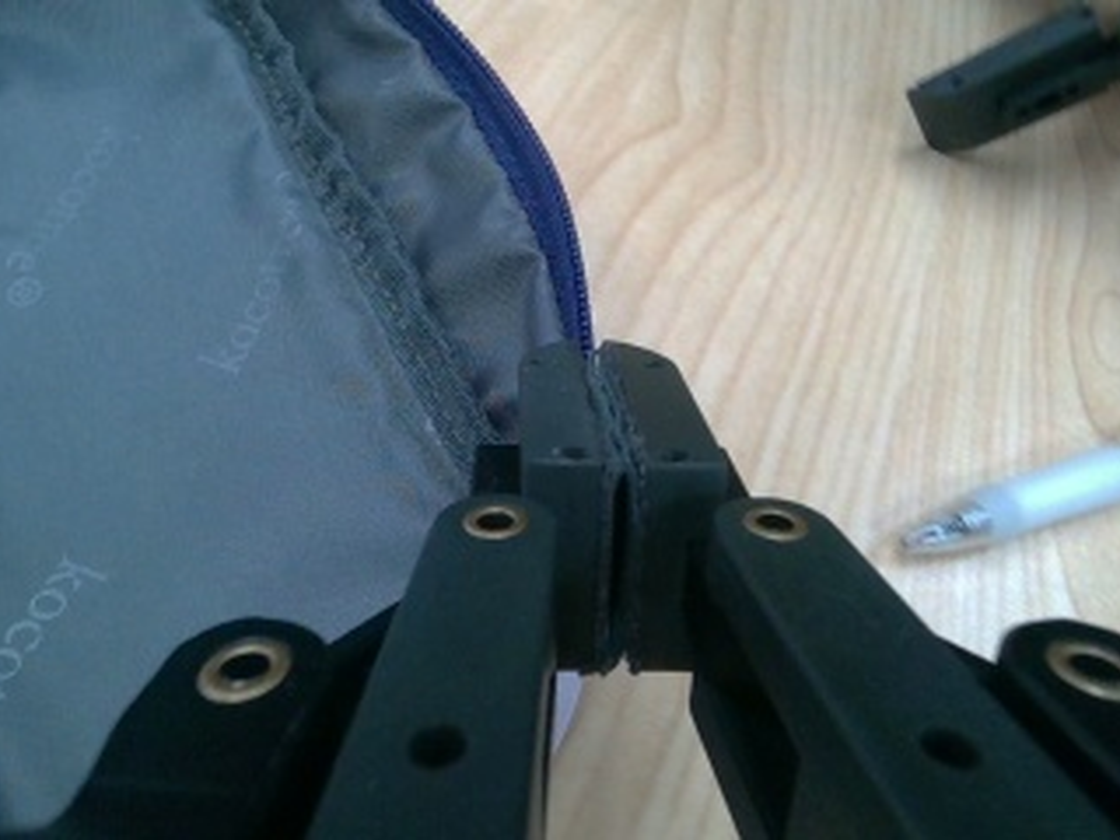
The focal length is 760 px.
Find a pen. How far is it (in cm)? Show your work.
Location: (1100, 477)
Edges: (1087, 454), (1105, 507)
Size in the image = √((1105 − 1087)² + (507 − 454)²) = 56 px
Real size ≈ 1.1 cm
Distance from the camera = focal length × real size ÷ size in the image = 760 × 1.1 ÷ 56 = 14.9 cm
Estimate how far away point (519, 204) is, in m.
0.160
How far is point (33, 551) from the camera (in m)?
0.129
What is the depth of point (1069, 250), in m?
0.193
